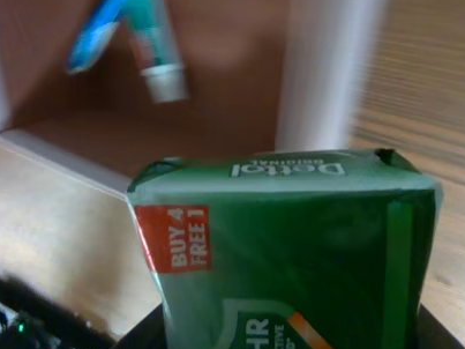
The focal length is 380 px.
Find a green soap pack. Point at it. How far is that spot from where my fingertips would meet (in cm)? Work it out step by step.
Where the fingertips would meet: pixel (270, 312), depth ≈ 9.5 cm
Green soap pack: pixel (286, 235), depth ≈ 6.1 cm
Ahead = object depth - fingertip depth = 6.1 - 9.5 = -3.4 cm
Right of the fingertips ≈ 0.3 cm
Down from the fingertips ≈ -2.5 cm
Straight-line distance = sqrt(ahead^2 + right^2 + down^2) = sqrt((-3.4)^2 + 0.3^2 + (-2.5)^2) = 4.2 cm
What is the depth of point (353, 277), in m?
0.062
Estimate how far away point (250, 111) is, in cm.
24.4
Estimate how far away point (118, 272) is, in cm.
39.7
